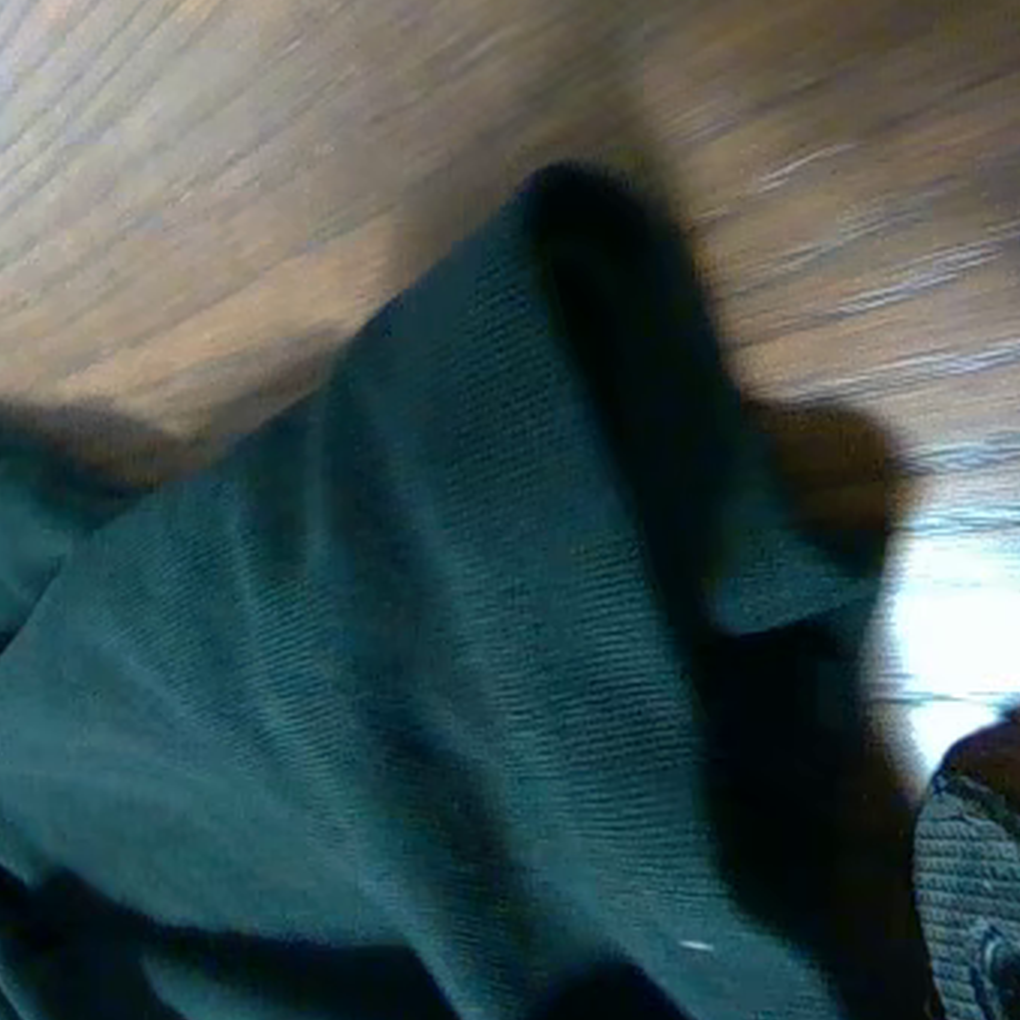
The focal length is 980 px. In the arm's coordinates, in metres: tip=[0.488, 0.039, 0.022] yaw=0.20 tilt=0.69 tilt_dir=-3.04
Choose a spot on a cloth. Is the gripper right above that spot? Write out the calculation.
Cloth: at (380, 699)
Where the gripper would land: (523, 777)
Error right in the picture ≈ -0.020 m
Error up in the picture ≈ 0.002 m
Picture right, in the arm's axes = (cos(yaw), sin(yaw)) = (cos(0.20), sin(0.20)) = (0.980, 0.199)
Picture up, in the arm's axes = (-sin(yaw), cos(yaw)) = (-0.199, 0.980)
Move = error right × picture right + error up × picture up = -0.020 × (0.980, 0.199) + 0.002 × (-0.199, 0.980) = (-0.020, -0.002) m
New position = tip + move = (0.488, 0.039) + (-0.020, -0.002) = (0.468, 0.037) m
Length of the move = √((-0.020)² + (-0.002)²) = 0.02010 m
Lined up (within 0.02 m)? 0.02010 ≥ 0.02, so no
